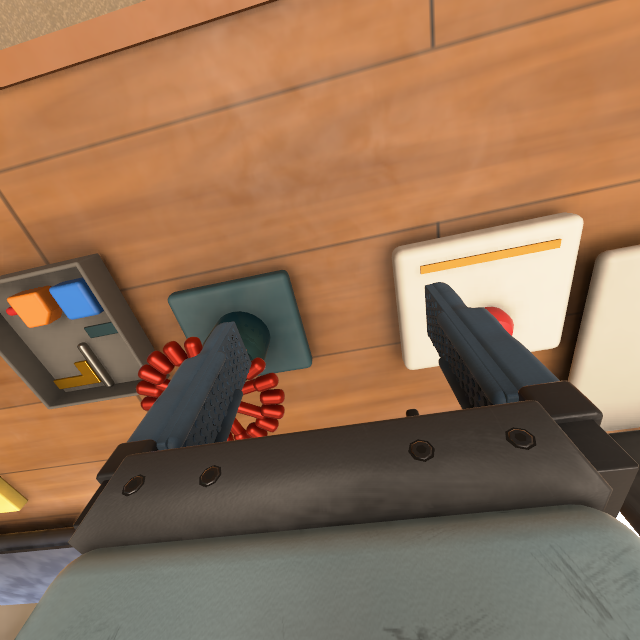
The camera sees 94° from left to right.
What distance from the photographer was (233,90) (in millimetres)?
221

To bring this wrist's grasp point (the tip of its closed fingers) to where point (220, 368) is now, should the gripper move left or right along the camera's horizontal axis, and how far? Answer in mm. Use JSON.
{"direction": "left", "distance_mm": 47}

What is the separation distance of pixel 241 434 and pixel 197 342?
8.7 cm

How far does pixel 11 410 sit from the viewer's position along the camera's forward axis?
0.390 m

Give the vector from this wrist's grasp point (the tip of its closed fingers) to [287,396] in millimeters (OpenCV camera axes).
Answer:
(-46, 91, 214)

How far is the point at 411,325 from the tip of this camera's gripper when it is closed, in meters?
0.150

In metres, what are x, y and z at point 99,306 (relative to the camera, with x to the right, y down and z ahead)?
(-0.212, -0.013, 0.286)

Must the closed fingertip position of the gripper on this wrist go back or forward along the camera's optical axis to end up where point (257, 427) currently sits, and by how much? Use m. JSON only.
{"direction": "forward", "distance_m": 0.079}

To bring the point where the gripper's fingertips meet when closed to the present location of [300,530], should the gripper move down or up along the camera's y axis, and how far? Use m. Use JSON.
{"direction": "down", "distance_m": 0.032}

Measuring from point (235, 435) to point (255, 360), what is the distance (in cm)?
7.6

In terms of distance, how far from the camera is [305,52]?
0.688 feet

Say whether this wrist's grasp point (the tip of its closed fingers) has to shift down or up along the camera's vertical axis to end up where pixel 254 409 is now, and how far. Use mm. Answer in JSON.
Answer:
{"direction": "down", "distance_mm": 63}

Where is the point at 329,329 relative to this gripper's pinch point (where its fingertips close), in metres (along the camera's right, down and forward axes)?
(0.004, 0.006, 0.166)

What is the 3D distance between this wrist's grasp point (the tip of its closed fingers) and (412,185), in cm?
16.7

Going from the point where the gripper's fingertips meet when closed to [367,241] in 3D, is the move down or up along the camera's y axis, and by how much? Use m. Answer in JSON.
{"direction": "up", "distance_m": 0.076}

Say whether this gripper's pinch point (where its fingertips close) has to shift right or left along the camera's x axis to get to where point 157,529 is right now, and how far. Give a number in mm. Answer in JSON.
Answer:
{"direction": "left", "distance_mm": 35}

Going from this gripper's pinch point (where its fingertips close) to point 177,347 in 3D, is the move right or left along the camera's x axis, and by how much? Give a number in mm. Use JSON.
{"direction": "left", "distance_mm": 100}

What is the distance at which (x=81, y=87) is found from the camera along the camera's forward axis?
0.730 feet

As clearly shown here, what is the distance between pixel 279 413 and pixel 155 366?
91mm

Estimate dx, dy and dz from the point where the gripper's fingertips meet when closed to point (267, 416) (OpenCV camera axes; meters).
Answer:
(-0.045, 0.068, 0.067)
